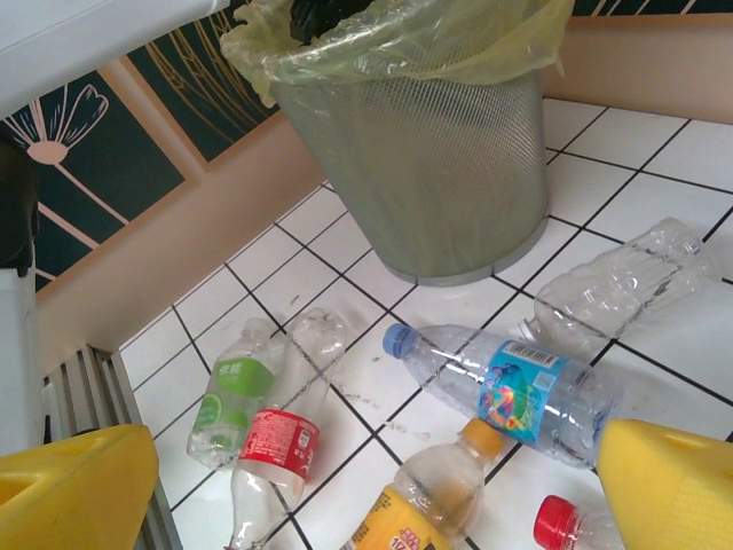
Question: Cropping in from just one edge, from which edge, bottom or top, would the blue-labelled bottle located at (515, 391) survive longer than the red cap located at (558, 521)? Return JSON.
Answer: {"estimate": "bottom"}

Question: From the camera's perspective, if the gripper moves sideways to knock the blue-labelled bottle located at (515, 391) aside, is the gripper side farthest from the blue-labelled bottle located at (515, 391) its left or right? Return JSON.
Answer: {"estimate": "left"}

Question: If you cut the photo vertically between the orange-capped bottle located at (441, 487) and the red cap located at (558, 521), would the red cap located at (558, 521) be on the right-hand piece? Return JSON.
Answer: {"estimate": "yes"}

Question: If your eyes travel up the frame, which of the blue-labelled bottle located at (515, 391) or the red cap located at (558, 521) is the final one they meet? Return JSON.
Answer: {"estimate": "the blue-labelled bottle"}

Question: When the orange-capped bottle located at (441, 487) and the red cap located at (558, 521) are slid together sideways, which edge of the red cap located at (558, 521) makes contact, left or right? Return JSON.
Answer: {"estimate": "left"}

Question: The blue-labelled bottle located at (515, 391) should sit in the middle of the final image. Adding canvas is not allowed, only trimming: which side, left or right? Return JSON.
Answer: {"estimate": "left"}

